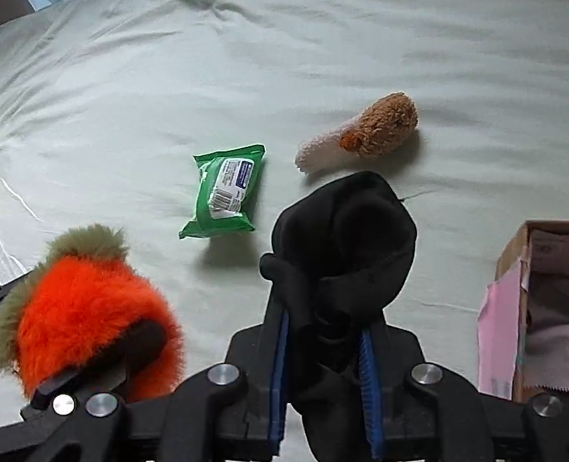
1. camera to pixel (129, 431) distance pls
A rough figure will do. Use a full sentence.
Measured from the camera, pixel (129, 431) is 7 cm away.
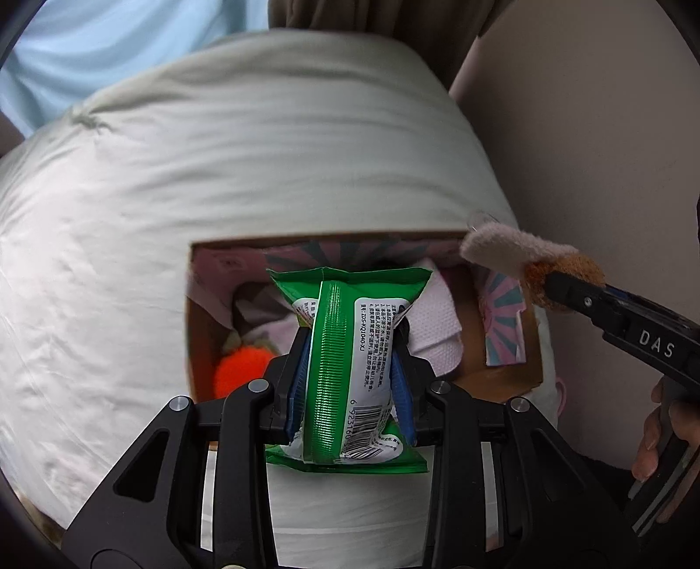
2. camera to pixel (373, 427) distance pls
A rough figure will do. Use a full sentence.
Measured from the camera, pixel (373, 427) is 9 cm away.
